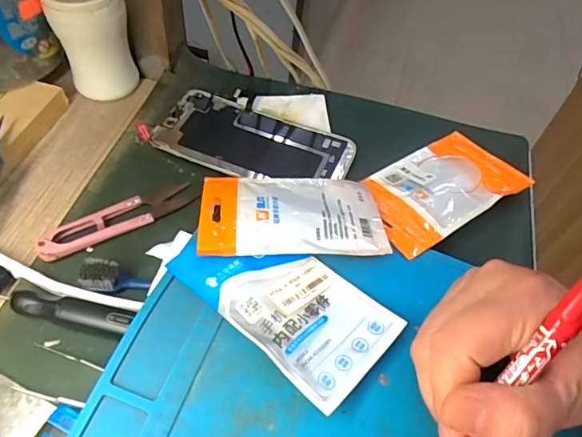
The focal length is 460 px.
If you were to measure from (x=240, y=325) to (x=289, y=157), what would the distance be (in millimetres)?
146

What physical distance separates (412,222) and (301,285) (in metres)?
0.091

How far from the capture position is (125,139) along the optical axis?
345mm

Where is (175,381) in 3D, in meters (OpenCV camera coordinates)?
(-0.057, 0.081, 0.231)

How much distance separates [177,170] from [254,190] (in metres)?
0.063

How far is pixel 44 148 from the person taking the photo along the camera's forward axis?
0.340 metres

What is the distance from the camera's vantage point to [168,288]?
258mm

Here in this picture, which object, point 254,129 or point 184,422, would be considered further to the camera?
point 254,129

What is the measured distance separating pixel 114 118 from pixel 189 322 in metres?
0.196

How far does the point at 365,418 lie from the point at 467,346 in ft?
0.231

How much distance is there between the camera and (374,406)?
23.3cm

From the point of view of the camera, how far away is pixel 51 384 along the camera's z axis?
9.45 inches

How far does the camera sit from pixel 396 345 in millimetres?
250

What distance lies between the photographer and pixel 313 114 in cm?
37.5

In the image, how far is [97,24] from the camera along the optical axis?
321mm

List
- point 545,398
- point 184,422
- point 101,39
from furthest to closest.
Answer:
point 101,39, point 184,422, point 545,398

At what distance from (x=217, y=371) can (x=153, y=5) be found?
0.266 meters

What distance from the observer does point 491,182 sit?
1.095 feet

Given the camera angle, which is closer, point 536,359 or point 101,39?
point 536,359

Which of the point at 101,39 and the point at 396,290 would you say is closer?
the point at 396,290

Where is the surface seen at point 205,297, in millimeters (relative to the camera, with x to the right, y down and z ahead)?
(-47, 43, 254)

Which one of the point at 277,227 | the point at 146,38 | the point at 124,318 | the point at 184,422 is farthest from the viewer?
the point at 146,38

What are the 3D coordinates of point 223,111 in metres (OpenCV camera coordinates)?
(-0.054, -0.086, 0.373)
